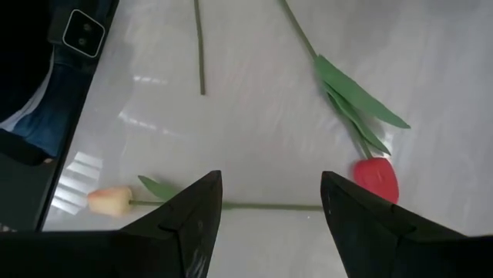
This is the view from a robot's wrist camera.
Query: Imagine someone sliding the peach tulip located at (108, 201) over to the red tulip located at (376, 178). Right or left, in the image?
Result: right
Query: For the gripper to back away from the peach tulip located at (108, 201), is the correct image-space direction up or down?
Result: up
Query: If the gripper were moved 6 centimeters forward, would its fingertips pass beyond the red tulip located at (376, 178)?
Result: no
